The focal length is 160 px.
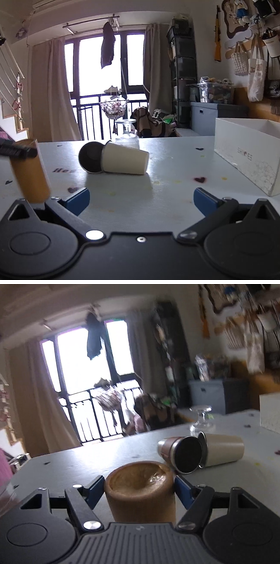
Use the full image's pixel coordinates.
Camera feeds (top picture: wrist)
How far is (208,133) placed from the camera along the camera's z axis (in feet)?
4.73

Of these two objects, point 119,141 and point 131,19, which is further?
point 131,19

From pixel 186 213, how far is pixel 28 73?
3282mm

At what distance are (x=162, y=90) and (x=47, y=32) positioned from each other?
2.19 metres

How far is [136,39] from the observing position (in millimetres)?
2362

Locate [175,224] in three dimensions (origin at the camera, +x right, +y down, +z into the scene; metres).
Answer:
(0.053, 0.124, 0.209)

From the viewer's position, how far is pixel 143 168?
357 mm

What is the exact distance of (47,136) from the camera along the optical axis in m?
2.57

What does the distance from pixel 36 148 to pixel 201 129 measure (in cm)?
159.5

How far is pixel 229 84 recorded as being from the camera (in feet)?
4.51

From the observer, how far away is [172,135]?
1885 millimetres

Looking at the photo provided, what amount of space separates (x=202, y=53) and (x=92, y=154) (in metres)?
2.02

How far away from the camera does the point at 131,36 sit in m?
2.35

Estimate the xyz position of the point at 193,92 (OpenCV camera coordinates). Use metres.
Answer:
(0.619, -0.565, 1.739)

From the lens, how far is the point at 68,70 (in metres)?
2.48

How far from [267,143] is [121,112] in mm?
1892

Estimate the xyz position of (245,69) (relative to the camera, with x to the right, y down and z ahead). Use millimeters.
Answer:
(965, -674, 1143)

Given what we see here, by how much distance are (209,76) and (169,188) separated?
195.4 cm

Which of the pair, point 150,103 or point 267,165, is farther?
point 150,103

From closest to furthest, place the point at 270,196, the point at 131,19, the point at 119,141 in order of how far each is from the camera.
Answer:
the point at 270,196, the point at 119,141, the point at 131,19

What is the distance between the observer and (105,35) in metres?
1.65

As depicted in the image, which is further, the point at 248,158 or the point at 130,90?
the point at 130,90

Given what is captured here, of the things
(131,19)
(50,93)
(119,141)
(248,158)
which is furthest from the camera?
(50,93)
